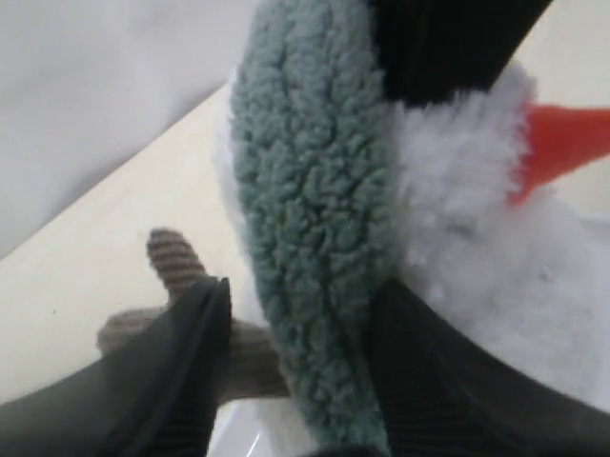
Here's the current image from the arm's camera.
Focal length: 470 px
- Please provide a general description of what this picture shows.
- The picture is a close, slightly blurred view of a fluffy white plush toy with a fuzzy green strip, a brown striped arm-like part and a pointed orange-red part, with dark gripper fingers in the foreground.
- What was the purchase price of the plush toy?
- The price of the plush toy cannot be determined from the photo.
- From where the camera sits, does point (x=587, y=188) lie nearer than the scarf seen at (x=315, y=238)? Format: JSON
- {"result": false}
